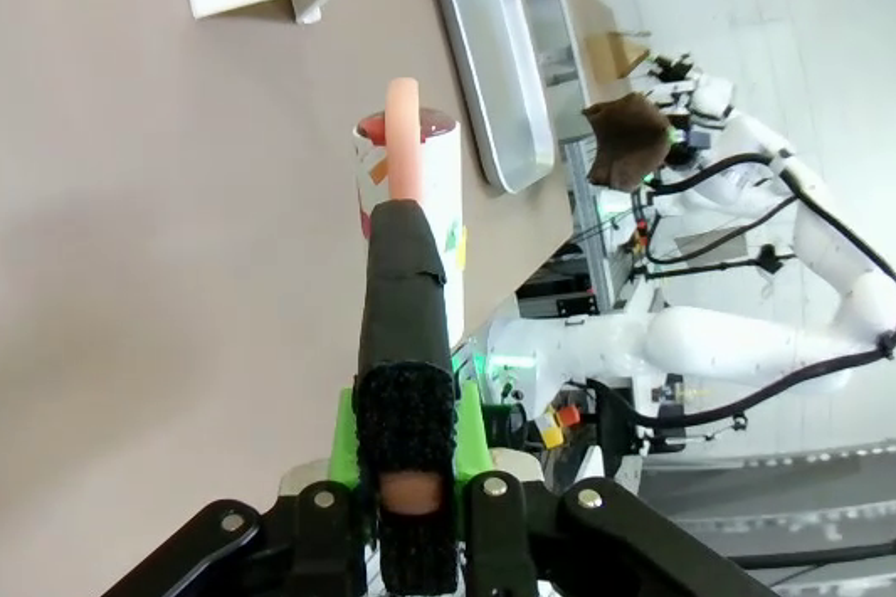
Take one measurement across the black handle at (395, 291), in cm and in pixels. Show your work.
True span ≈ 1.8 cm
Opposite edges: (367, 291), (442, 291)
Apparent span = 442 - 367 = 75 px
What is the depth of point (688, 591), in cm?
8.0
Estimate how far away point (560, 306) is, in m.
2.283
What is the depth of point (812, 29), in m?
2.938
